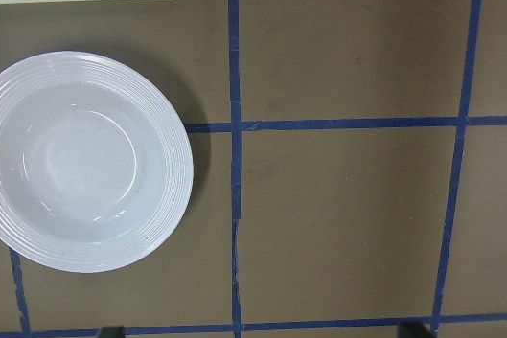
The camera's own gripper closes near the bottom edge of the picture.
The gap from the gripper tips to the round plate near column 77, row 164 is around 34.8 cm.
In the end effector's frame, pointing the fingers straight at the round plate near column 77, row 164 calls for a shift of 16.5 cm left and 3.4 cm up.
